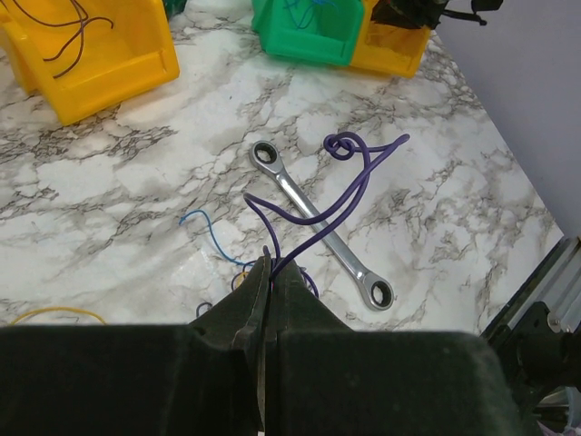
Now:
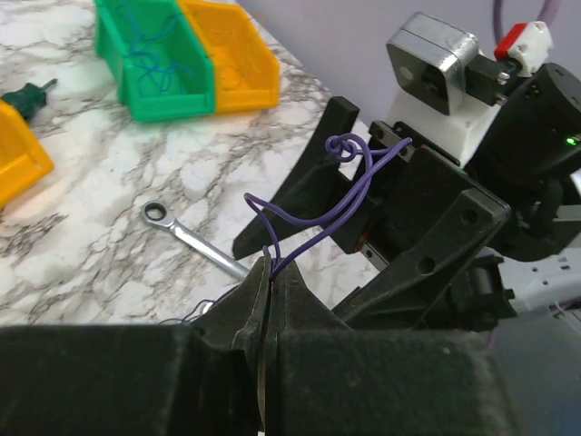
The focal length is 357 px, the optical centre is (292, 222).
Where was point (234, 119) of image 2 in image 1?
[362, 80]
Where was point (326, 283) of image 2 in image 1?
[422, 286]
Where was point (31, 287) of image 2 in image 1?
[127, 195]
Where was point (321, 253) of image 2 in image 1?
[423, 252]
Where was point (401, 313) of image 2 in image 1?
out of view
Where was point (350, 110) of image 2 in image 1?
moved
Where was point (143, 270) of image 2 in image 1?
[239, 212]
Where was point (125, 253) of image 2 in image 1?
[225, 189]
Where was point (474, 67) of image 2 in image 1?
moved
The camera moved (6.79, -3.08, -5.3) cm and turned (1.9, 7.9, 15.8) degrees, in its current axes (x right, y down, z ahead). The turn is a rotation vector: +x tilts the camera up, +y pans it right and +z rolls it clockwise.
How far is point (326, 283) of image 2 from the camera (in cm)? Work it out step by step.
Same point in image 1: (422, 286)
Lens distortion: small
Without the rotation = (422, 286) rotated by (-1.9, -7.9, -15.8) degrees = (383, 265)
Parallax in x = 383 - 326 = 57 px
Pixels from centre = 383 - 292 = 91 px
Depth = (focal length · move right - pixels from centre · move ahead) / parallax = (357 · 6.79 - 91 · (-5.3)) / 57 = (2424.03 - (-482.3)) / 57 = 2906.33 / 57 = 51.0 cm
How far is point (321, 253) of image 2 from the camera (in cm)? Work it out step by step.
Same point in image 1: (423, 252)
Lens distortion: small
Without the rotation = (423, 252) rotated by (-1.9, -7.9, -15.8) degrees = (375, 234)
Parallax in x = 375 - 321 = 54 px
Pixels from centre = 375 - 292 = 83 px
Depth = (focal length · move right - pixels from centre · move ahead) / parallax = (357 · 6.79 - 83 · (-5.3)) / 54 = (2424.03 - (-439.9)) / 54 = 2863.93 / 54 = 53.0 cm
